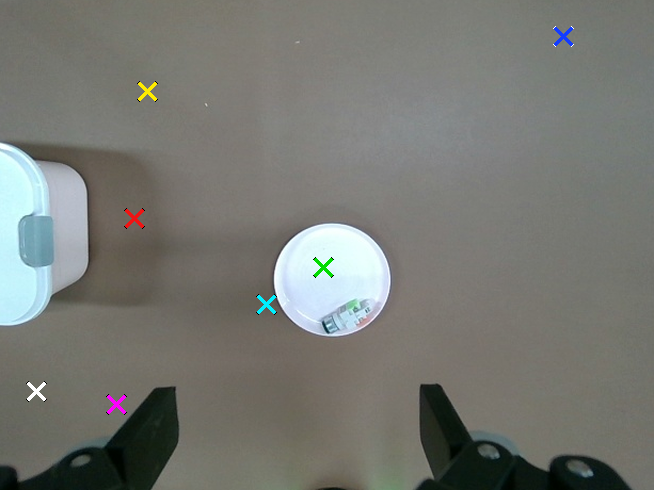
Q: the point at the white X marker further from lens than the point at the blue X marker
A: Yes.
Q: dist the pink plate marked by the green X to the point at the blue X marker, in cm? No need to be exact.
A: Approx. 50 centimeters.
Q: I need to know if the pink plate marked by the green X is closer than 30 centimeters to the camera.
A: No.
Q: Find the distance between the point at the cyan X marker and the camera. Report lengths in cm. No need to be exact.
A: Approx. 68 centimeters.
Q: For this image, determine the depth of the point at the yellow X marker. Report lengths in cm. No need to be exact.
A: Approx. 63 centimeters.
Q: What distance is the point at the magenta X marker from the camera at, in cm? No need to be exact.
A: Approx. 72 centimeters.
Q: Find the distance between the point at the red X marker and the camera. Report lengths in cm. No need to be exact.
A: Approx. 66 centimeters.
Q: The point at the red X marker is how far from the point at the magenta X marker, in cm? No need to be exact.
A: Approx. 34 centimeters.
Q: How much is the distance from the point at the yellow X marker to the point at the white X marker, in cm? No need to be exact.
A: Approx. 56 centimeters.
